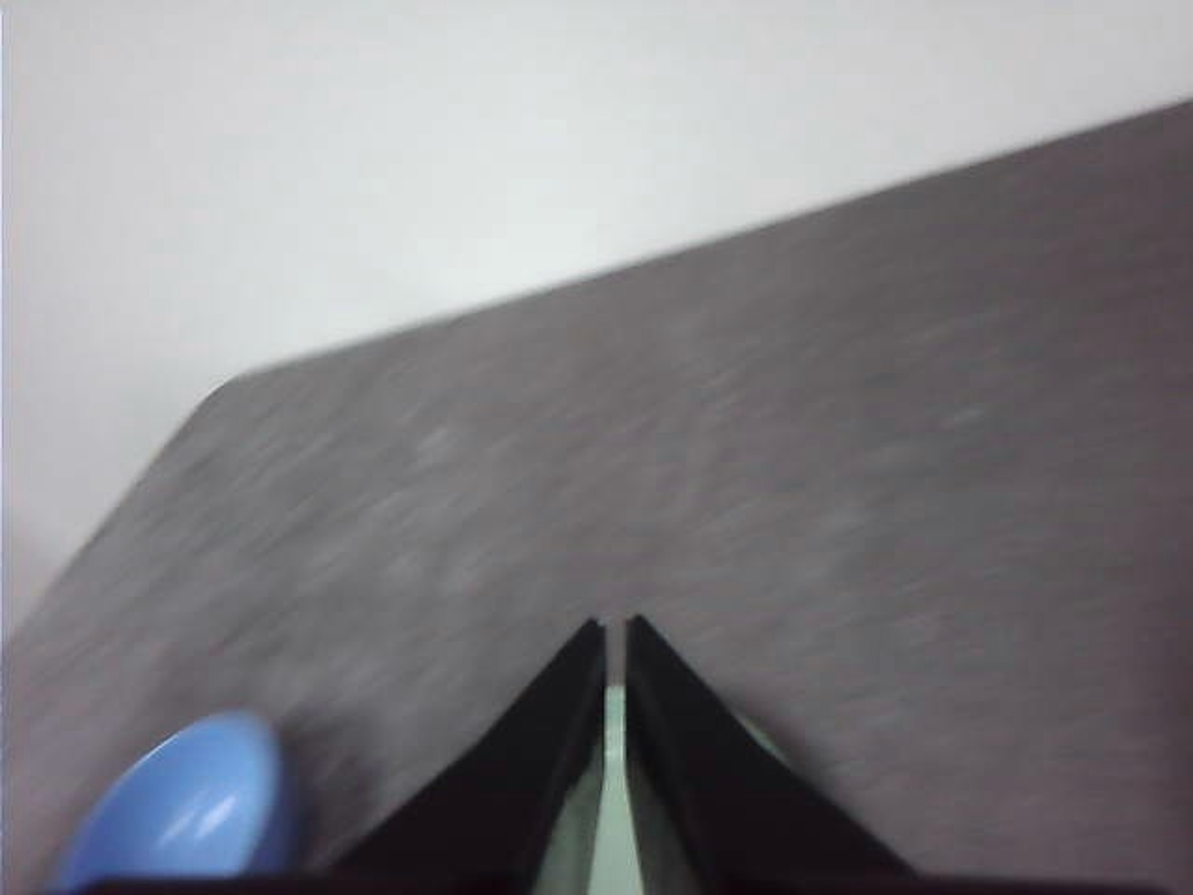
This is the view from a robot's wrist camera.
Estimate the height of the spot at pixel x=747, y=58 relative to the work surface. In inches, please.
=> 5.2 inches
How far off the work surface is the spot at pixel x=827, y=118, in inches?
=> 2.7 inches
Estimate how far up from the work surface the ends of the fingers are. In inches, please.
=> 9.6 inches
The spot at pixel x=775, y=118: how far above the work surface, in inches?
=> 3.2 inches
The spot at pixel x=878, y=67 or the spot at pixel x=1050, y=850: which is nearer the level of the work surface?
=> the spot at pixel x=1050, y=850
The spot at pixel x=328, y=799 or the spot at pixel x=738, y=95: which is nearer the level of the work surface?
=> the spot at pixel x=328, y=799
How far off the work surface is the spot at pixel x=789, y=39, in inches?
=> 5.3 inches
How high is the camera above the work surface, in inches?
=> 13.3 inches
